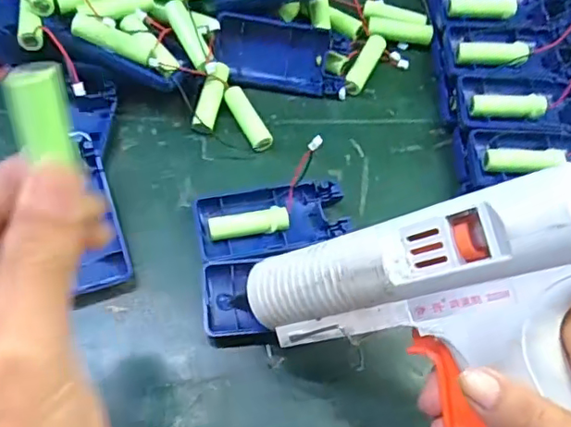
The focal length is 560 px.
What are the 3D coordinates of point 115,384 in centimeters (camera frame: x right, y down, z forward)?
(-9.4, 9.4, 30.3)

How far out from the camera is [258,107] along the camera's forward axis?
404 mm

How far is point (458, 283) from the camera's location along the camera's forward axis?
0.232m

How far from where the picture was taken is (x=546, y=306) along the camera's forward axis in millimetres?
214

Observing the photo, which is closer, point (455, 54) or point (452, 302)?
point (452, 302)

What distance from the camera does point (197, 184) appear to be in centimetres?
37.0

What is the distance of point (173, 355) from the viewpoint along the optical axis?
318 millimetres

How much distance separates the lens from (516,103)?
389 mm

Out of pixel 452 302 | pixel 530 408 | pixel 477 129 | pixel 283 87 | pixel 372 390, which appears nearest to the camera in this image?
pixel 530 408

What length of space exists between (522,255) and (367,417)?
0.147 m

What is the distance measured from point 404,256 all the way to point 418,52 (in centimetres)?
24.6

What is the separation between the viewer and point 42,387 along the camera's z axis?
0.153 metres

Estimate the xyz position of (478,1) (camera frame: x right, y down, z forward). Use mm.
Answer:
(144, -157, 430)

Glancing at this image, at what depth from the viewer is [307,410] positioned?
31.1 centimetres

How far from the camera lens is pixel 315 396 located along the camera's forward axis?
1.034 ft

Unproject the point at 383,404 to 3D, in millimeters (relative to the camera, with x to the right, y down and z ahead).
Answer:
(56, 108, 314)

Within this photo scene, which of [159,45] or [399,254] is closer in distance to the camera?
[399,254]

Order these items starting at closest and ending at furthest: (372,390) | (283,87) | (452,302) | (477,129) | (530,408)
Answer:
1. (530,408)
2. (452,302)
3. (372,390)
4. (477,129)
5. (283,87)

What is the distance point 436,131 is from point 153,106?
0.662ft

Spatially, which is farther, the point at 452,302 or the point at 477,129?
the point at 477,129

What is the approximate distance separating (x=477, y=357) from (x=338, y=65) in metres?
0.251

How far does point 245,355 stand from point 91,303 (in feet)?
0.314

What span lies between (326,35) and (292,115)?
0.064 metres
